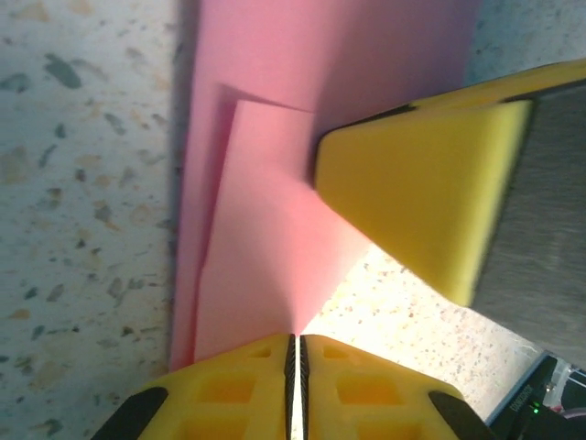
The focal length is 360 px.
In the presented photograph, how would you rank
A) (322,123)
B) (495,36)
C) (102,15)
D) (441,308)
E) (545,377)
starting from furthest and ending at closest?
(545,377)
(441,308)
(495,36)
(322,123)
(102,15)

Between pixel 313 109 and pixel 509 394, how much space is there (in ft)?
1.262

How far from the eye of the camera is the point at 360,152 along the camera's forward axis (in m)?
0.071

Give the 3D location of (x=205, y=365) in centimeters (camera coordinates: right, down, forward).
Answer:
(-1.7, 2.9, 7.1)

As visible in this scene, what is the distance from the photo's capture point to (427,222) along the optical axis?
62 mm

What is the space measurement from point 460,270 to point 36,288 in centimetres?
7.0

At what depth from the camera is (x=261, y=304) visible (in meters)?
0.086

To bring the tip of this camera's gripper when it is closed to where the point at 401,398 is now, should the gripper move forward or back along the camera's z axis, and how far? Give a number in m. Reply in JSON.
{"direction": "back", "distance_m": 0.032}

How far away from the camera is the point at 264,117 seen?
71mm

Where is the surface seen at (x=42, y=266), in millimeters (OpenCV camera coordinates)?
(-39, 7, 56)

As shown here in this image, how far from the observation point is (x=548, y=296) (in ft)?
0.198

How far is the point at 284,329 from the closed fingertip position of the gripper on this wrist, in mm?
6

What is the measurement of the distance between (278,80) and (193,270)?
0.042 metres

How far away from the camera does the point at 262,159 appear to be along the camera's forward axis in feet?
0.242

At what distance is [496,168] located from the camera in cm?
5.5

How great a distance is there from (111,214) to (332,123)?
0.166 feet

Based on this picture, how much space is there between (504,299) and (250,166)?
0.053 meters

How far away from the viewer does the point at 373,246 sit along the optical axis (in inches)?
4.46

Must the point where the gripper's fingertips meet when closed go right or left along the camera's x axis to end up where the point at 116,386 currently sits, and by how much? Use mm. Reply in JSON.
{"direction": "left", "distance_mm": 36}

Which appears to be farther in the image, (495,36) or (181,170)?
(495,36)

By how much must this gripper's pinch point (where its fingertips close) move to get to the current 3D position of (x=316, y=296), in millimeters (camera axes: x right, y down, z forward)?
(5, -13, 7)

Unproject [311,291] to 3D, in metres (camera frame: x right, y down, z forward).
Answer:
(0.005, 0.019, 0.097)

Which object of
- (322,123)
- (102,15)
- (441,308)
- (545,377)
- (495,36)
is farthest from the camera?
(545,377)

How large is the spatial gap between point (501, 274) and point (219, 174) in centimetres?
5.4

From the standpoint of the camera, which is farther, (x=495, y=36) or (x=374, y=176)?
(x=495, y=36)

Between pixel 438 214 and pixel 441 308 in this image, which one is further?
pixel 441 308

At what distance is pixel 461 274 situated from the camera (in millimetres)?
61
